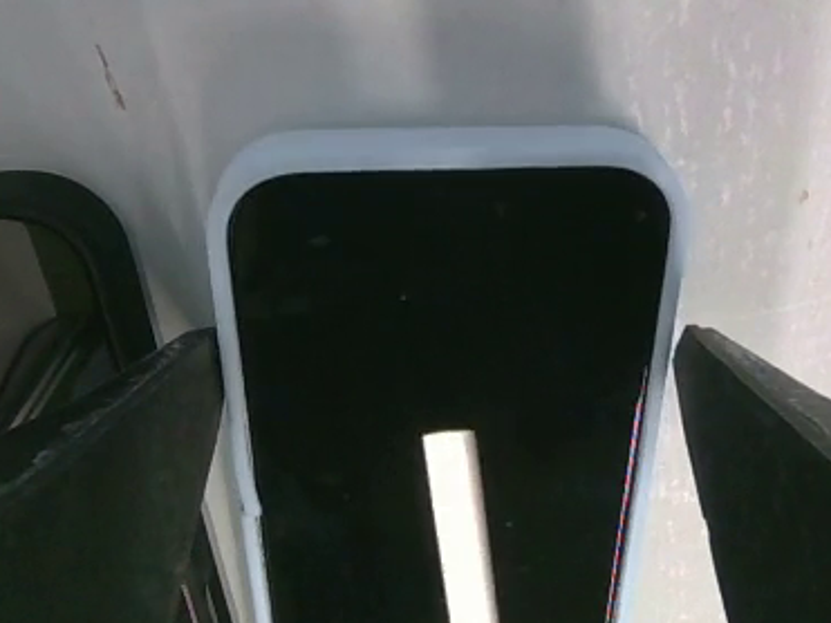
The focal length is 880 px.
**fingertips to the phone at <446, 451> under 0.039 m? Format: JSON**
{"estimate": true}

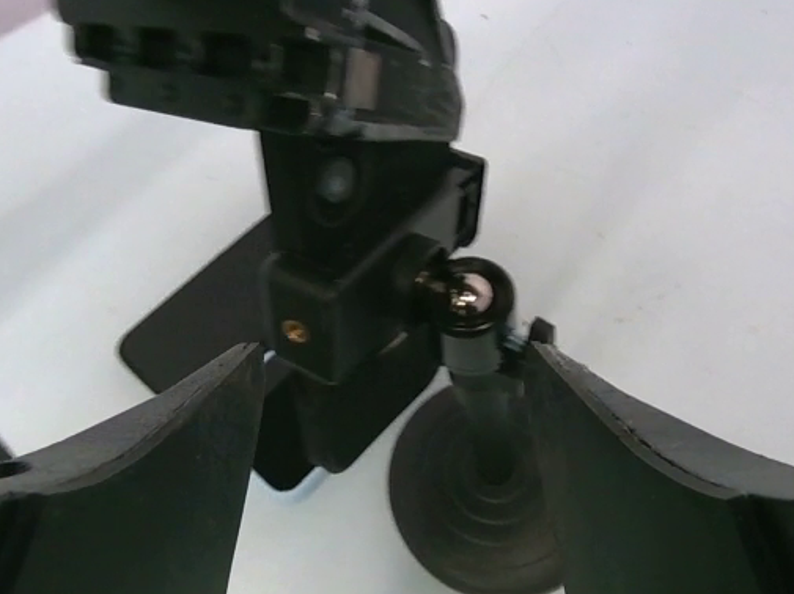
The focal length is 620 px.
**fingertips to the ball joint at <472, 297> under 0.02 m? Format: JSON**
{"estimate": false}

